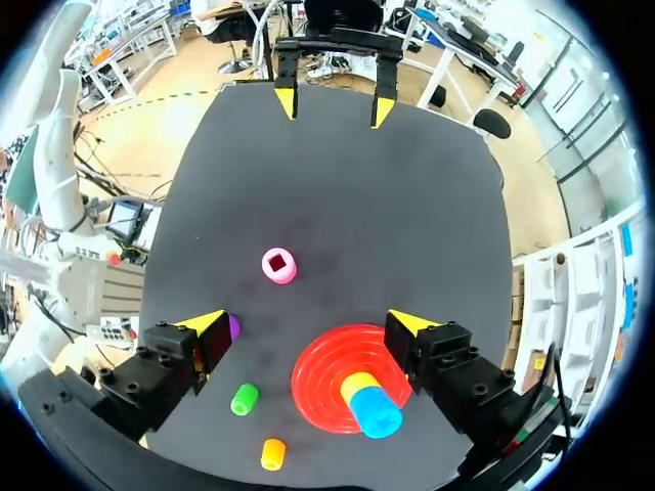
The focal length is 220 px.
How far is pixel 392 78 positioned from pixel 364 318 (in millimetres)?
295

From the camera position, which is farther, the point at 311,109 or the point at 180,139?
the point at 180,139

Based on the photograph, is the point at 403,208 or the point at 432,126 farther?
the point at 432,126

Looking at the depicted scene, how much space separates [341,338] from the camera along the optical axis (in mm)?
247

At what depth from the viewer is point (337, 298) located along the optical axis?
28.0cm

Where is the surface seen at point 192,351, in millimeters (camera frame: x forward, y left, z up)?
(65, 47, -43)

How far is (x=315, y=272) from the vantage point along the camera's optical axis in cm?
28.8

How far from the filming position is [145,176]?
106.3cm

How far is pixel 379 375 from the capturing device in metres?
0.231

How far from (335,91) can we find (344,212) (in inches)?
11.39

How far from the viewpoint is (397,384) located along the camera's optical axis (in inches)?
8.96

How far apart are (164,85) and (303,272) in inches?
95.66

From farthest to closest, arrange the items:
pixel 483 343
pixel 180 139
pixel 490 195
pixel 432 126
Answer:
1. pixel 180 139
2. pixel 432 126
3. pixel 490 195
4. pixel 483 343

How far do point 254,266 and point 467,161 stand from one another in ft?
1.501

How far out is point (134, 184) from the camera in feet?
3.412

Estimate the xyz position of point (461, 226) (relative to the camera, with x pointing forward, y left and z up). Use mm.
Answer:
(314, -253, 22)

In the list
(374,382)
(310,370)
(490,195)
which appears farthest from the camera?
(490,195)

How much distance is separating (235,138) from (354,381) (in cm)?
42.3

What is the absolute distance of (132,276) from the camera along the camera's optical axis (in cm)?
42.8

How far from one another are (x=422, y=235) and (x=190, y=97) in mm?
1915

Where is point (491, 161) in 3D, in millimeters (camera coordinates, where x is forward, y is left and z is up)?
(360, -418, 185)

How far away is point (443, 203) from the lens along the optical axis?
32.4cm

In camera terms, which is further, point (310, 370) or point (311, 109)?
point (311, 109)
